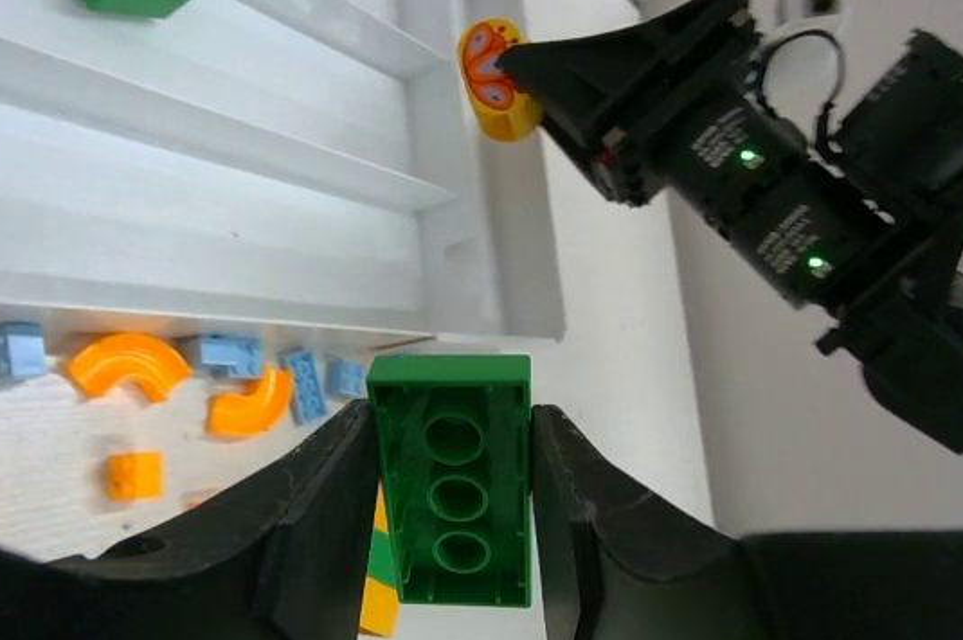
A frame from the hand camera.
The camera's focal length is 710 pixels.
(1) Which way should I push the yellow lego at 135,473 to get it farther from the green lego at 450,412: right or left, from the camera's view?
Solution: Left
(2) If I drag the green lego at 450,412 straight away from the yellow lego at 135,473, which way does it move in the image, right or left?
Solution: Right
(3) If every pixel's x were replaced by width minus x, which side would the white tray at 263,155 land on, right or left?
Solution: Right
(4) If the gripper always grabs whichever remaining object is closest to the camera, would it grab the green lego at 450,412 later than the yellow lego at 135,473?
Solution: No
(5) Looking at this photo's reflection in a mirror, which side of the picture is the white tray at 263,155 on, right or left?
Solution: Right
